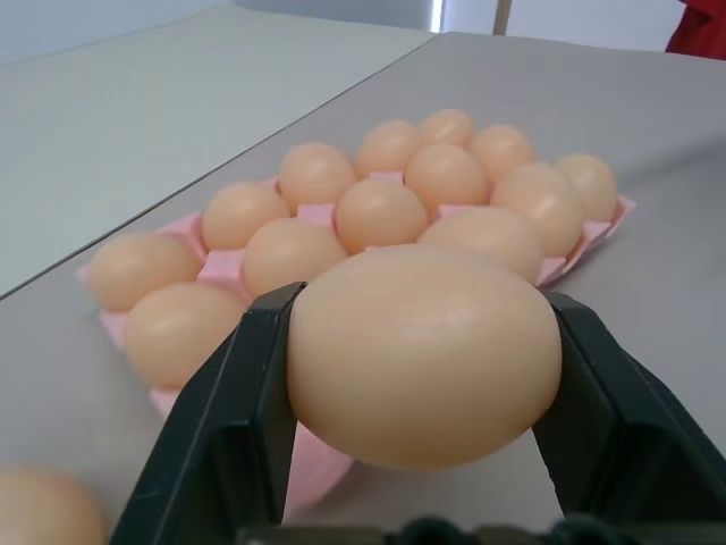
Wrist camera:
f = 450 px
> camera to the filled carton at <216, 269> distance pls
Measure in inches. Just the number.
6.7
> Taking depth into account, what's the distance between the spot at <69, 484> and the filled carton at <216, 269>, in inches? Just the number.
3.2
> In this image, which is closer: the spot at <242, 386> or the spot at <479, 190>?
spot at <242, 386>
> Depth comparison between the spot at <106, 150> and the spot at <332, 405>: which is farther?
spot at <106, 150>
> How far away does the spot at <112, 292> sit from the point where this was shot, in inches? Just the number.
6.2
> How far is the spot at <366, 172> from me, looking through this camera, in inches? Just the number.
9.2
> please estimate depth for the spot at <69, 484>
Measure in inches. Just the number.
4.5
